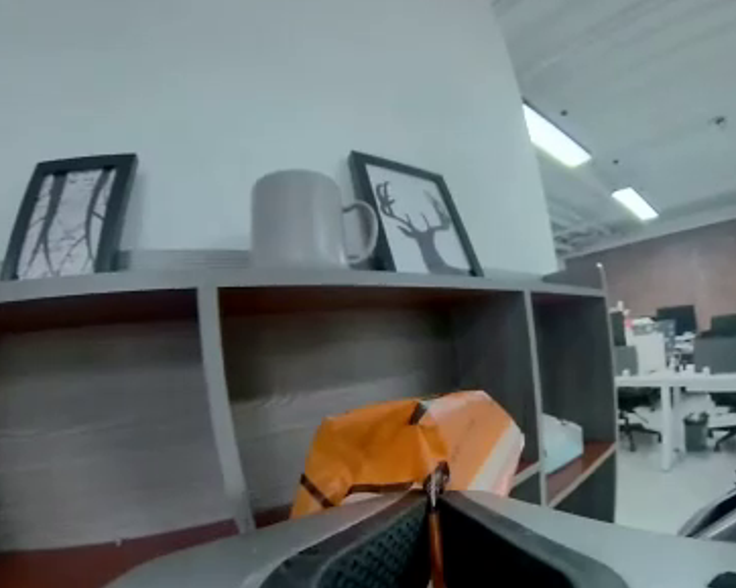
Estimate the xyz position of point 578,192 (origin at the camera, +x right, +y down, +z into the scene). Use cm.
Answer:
(248.3, -133.6, 317.4)

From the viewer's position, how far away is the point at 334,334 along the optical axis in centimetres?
34.9

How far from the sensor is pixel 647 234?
3409 mm

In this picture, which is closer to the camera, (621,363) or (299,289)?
(299,289)

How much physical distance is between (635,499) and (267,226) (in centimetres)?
251.6

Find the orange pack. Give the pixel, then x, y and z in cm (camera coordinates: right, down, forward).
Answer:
[403,446], at (1.2, 5.6, 10.4)

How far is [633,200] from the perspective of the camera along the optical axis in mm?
2626

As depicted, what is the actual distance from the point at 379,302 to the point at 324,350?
8.4 centimetres

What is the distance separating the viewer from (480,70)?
61.7 centimetres

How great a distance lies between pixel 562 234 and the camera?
400.7 centimetres

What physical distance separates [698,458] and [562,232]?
11.247ft

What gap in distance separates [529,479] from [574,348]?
294 mm

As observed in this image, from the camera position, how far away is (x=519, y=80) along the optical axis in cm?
176.8

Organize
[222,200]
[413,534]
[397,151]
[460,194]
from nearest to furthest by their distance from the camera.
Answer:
[413,534]
[222,200]
[397,151]
[460,194]

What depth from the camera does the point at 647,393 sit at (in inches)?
79.89

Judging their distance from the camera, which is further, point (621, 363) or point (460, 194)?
point (621, 363)

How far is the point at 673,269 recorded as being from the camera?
10.136 feet

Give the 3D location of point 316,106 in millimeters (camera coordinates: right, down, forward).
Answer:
(-75, -249, 394)
